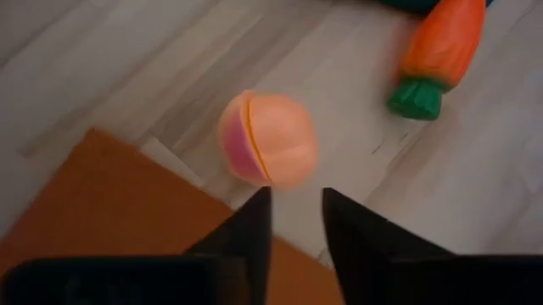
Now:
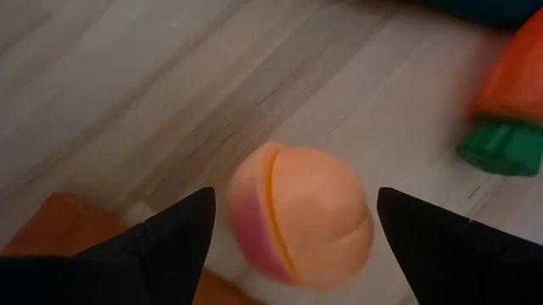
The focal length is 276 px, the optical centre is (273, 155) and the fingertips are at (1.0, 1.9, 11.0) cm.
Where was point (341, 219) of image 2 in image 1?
[294, 136]
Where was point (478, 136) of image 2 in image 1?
[397, 91]
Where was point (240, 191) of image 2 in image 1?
[228, 116]
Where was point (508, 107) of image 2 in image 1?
[416, 69]
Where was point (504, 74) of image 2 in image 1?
[416, 46]
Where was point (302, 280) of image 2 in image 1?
[269, 175]
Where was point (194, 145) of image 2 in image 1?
[193, 96]
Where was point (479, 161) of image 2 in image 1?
[400, 110]
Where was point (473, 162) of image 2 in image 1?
[397, 112]
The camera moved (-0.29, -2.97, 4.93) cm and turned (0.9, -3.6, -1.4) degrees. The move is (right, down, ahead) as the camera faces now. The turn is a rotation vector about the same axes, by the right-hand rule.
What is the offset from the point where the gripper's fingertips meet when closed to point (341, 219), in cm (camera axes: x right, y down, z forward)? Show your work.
Same point in image 1: (294, 136)
Lens distortion: small
Corrected for the turn = (294, 136) rotated by (-0.9, 3.6, 1.4) degrees = (312, 141)
Parallax in y = 141 − 219 = -78 px
Pixels from centre = 141 − 155 = -14 px
Depth = (focal length × move down − pixels from centre × move ahead) ÷ parallax = (276 × (-2.97) − (-14) × 4.93) ÷ (-78) = (-819.72 − (-69.02)) ÷ (-78) = -750.7 ÷ (-78) = 9.6 cm
Right of the camera = (x − centre x) × depth ÷ focal length = (341 − 273) × 9.6 ÷ 276 = 2.4 cm
Down from the camera = (y − centre y) × depth ÷ focal length = (219 − 155) × 9.6 ÷ 276 = 2.2 cm
From the fingertips = (right, down, depth) − fingertips = (2.4, 2.2, 9.6) − (1.0, 1.9, 11.0) = (1.4, 0.3, -1.4) cm
Would the fingertips close on that exact spot? yes
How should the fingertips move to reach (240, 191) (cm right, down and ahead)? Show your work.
Same point in image 1: (228, 116)
Lens distortion: small
Corrected for the turn = (228, 116) rotated by (-0.9, 3.6, 1.4) degrees = (247, 120)
Parallax in y = 120 − 191 = -71 px
Pixels from centre = 120 − 155 = -35 px
Depth = (focal length × move down − pixels from centre × move ahead) ÷ parallax = (276 × (-2.97) − (-35) × 4.93) ÷ (-71) = (-819.72 − (-172.55)) ÷ (-71) = -647.17 ÷ (-71) = 9.1 cm
Right of the camera = (x − centre x) × depth ÷ focal length = (240 − 273) × 9.1 ÷ 276 = -1.1 cm
Down from the camera = (y − centre y) × depth ÷ focal length = (191 − 155) × 9.1 ÷ 276 = 1.2 cm
From the fingertips = (right, down, depth) − fingertips = (-1.1, 1.2, 9.1) − (1.0, 1.9, 11.0) = (-2.1, -0.7, -1.9) cm
Would the fingertips close on that exact spot? maybe
